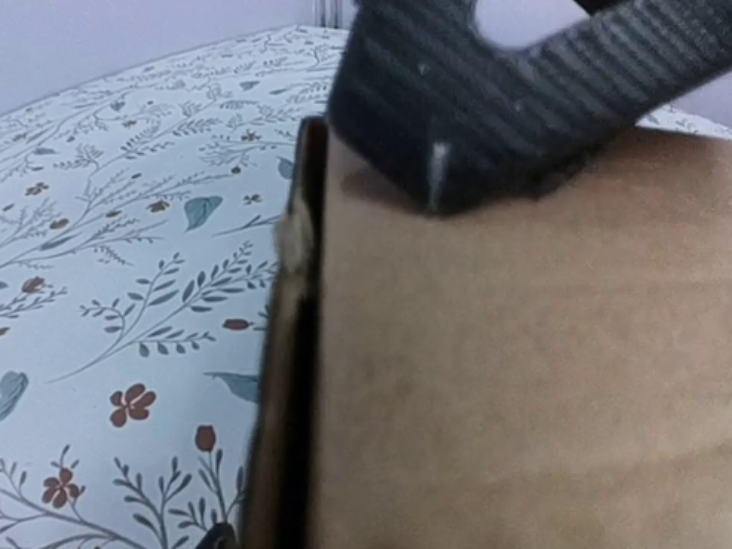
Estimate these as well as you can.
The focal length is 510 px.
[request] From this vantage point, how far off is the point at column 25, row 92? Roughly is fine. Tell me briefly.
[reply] The distance between the lens and the point at column 25, row 92 is 419 millimeters.
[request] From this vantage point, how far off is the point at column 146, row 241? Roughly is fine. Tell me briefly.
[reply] The distance between the lens and the point at column 146, row 241 is 219 millimeters.
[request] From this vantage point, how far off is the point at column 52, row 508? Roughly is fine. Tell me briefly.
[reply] The distance between the lens and the point at column 52, row 508 is 112 millimeters.
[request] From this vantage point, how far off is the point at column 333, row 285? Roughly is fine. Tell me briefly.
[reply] The distance between the lens and the point at column 333, row 285 is 36 millimeters.
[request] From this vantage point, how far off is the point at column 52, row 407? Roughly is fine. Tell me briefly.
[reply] The distance between the lens and the point at column 52, row 407 is 140 millimeters.
